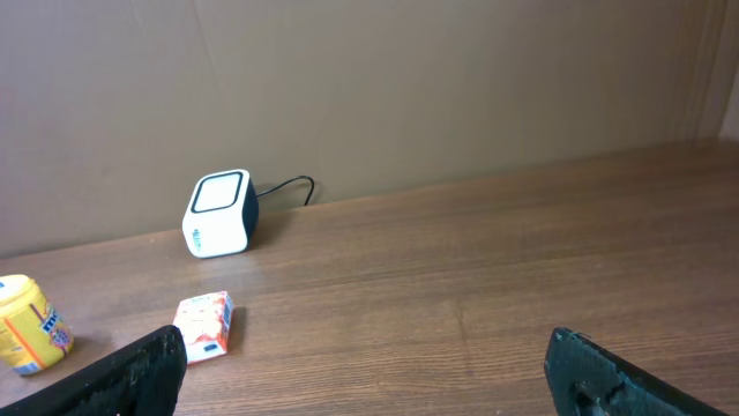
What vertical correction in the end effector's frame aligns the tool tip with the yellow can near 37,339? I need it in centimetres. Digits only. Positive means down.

20.9

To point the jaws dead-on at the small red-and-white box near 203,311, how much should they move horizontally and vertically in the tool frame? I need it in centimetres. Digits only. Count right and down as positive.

(-16.7, 18.3)

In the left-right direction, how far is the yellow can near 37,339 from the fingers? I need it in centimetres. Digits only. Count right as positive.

-33.6

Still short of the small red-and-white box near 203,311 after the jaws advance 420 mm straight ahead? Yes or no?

no

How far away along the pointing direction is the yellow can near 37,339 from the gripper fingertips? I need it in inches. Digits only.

8.4

